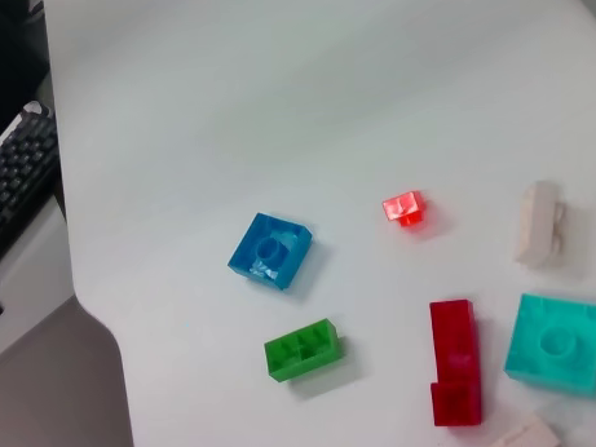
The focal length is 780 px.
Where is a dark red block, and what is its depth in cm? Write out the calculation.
Position in the image: (457, 392)
Opposite edges: (453, 301), (457, 425)
Size in the image = √((457 − 453)² + (425 − 301)²) = 124 px
Physical size ≈ 4.7 cm
Depth = focal length × physical size ÷ size in the image = 780 × 4.7 ÷ 124 = 29.6 cm
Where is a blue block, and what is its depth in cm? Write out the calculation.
Position in the image: (269, 253)
Opposite edges: (256, 279), (287, 221)
Size in the image = √((287 − 256)² + (279 − 221)²) = 66 px
Physical size ≈ 3.2 cm
Depth = focal length × physical size ÷ size in the image = 780 × 3.2 ÷ 66 = 37.8 cm
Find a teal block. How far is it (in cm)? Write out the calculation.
Position in the image: (557, 353)
Opposite edges: (551, 387), (567, 301)
Size in the image = √((567 − 551)² + (387 − 301)²) = 87 px
Physical size ≈ 3.2 cm
Depth = focal length × physical size ÷ size in the image = 780 × 3.2 ÷ 87 = 28.7 cm
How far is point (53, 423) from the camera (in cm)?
74.8
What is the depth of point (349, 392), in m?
0.326
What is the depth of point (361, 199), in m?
0.381
